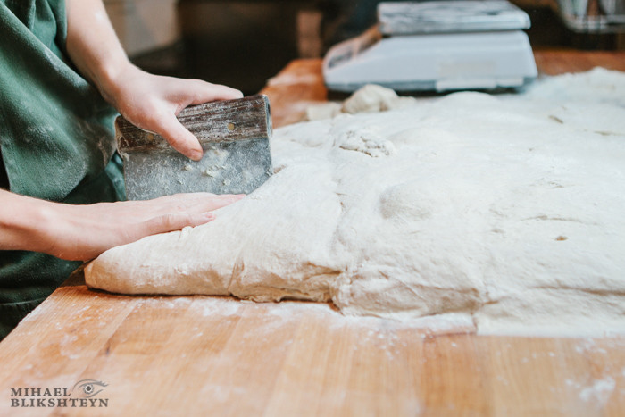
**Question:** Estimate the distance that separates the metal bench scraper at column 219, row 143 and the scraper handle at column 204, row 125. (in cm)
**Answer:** ~2.1 cm

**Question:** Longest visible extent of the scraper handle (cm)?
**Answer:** 14.6 cm.

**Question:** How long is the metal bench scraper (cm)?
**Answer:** My estimate is 14.4 cm.

